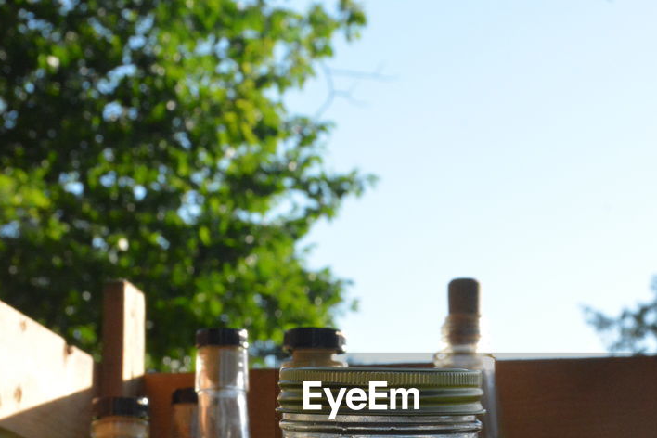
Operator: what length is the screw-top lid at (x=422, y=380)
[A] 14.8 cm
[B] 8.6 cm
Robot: B
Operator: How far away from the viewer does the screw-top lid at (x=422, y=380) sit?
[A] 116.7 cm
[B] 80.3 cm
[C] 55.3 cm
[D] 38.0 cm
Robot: B
